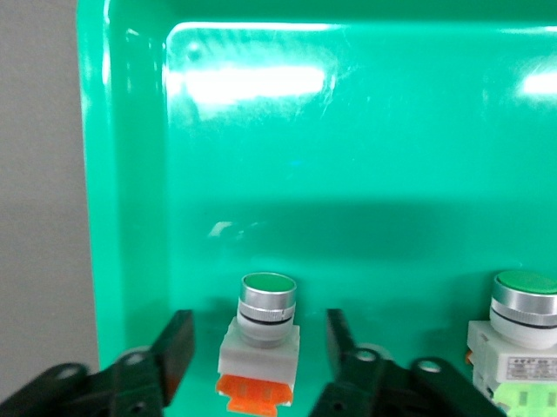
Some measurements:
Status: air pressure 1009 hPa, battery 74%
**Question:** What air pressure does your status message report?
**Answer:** The air pressure is 1009 hPa.

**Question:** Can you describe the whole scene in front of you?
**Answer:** I'm looking down into a shiny green plastic tray on a grey surface. Two push buttons with green caps and silver rims are in view near the bottom, one with an orange part at its base and the other with a light-green part. Black gripper fingers reach in from the bottom edge.

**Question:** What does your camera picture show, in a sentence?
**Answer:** It shows two green-topped push buttons in a green plastic tray, with my black gripper fingers at the bottom of the view.

**Question:** Is the separation between the light-green block seen at (525, 400) and the camera under 6 centimeters?
**Answer:** No

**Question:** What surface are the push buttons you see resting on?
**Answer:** They are in a glossy green plastic tray.

